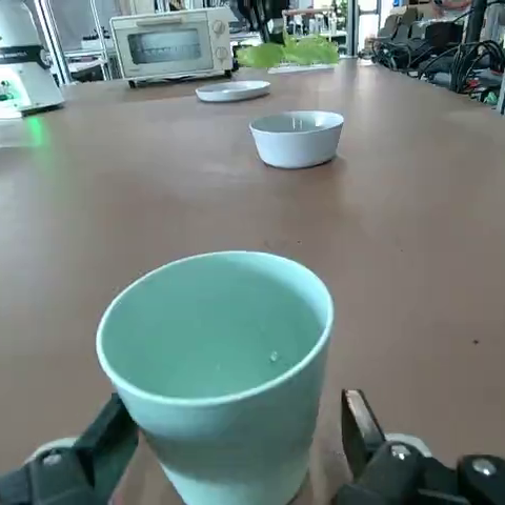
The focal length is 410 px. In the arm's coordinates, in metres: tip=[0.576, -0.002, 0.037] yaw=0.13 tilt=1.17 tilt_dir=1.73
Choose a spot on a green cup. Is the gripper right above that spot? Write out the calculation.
Green cup: pixel (216, 359)
Spot straight below the gripper: (251, 460)
Offset right in the picture: about -0.010 m
Offset up in the picture: about 0.015 m
Picture right, in the arm's axes = (cos(yaw), sin(yaw)) = (cos(0.13), sin(0.13)) = (0.992, 0.130)
Picture up, in the arm's axes = (-sin(yaw), cos(yaw)) = (-0.130, 0.992)
Move = offset right * picture right + offset up * picture up = -0.010 * (0.992, 0.130) + 0.015 * (-0.130, 0.992) = (-0.012, 0.014) m
Target = tip + move = (0.576, -0.002) + (-0.012, 0.014) = (0.564, 0.012) m
Distance to move = sqrt((-0.012)^2 + 0.014^2) = 0.018 m
Lined up (within 0.02 m)? 0.018 < 0.02, so yes
